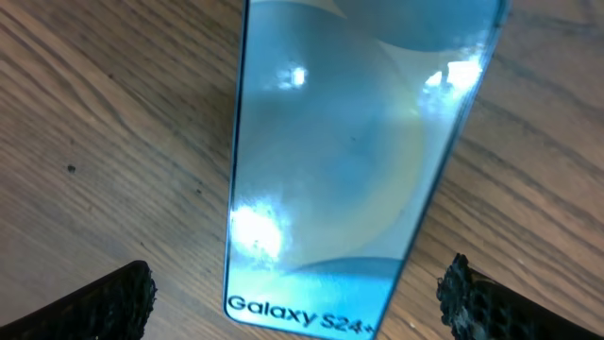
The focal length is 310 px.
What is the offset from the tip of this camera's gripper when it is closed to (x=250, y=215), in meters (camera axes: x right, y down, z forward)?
(-0.020, -0.016, 0.028)

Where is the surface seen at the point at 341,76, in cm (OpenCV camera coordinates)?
(1.2, -3.0, 9.7)

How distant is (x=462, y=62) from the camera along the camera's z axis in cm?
9.2

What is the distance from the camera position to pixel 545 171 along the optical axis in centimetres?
11.4

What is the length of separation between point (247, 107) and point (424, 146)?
62 mm

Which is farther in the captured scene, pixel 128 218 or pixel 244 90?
pixel 128 218

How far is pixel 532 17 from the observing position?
95 millimetres

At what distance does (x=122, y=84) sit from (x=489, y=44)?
0.416ft

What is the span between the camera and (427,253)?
13.4 centimetres

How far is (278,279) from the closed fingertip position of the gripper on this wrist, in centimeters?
4.3

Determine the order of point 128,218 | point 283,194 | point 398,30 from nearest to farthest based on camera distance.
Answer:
point 398,30 → point 283,194 → point 128,218

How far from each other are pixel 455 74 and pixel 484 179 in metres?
0.047

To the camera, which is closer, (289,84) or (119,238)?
(289,84)

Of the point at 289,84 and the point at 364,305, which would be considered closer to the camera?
the point at 289,84

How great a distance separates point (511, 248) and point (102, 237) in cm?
18.5

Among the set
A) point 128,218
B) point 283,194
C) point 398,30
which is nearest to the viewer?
point 398,30

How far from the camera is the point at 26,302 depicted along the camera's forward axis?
170 millimetres

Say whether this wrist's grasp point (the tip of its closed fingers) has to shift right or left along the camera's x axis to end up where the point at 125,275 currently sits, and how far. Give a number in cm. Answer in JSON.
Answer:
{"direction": "left", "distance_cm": 4.7}

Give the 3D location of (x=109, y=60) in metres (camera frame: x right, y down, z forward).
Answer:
(-0.071, -0.040, 0.111)

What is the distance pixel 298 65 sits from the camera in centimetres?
9.7

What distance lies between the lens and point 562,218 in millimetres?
122

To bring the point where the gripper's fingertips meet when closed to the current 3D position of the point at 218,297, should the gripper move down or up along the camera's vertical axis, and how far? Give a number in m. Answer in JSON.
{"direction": "down", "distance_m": 0.031}

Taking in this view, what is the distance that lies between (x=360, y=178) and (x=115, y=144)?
0.326 feet

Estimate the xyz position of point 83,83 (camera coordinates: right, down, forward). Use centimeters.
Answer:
(-8.3, -3.3, 11.5)

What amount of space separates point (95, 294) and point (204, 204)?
0.211ft

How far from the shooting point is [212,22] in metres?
0.103

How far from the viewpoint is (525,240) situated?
0.127 m
